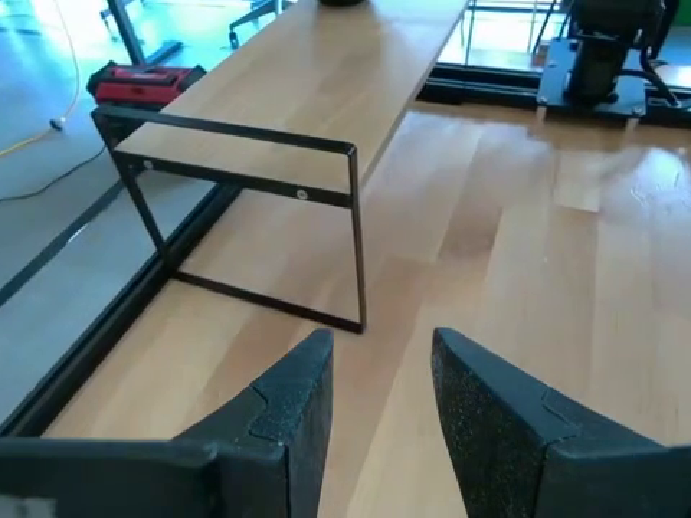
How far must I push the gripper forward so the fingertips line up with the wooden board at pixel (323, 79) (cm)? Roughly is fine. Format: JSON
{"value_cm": 34}
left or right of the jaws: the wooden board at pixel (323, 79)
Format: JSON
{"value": "left"}
